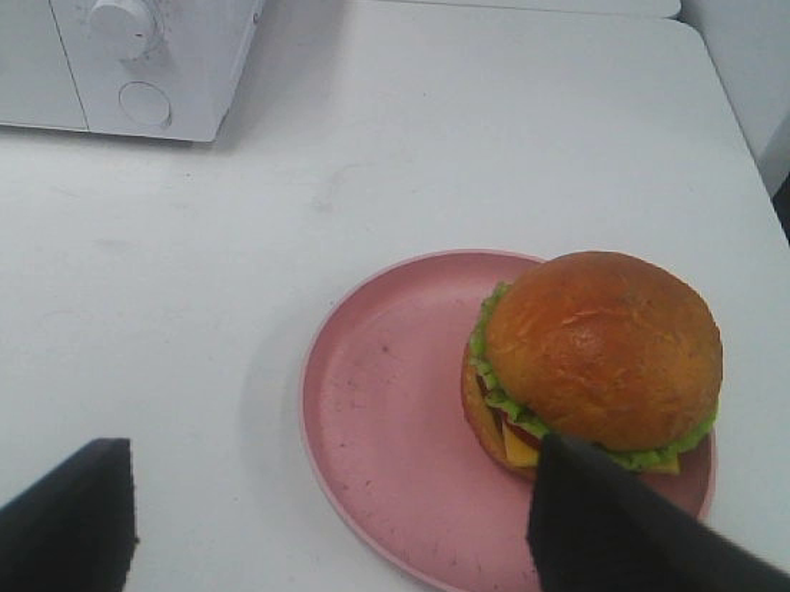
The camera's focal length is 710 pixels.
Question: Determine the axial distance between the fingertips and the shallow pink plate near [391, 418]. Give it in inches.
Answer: 9.4 in.

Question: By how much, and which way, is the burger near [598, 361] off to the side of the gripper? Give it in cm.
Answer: Right by 11.2 cm.

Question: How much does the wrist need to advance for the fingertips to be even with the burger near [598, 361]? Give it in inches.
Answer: 6.3 in.

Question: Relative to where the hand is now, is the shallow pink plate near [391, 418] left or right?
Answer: Right.

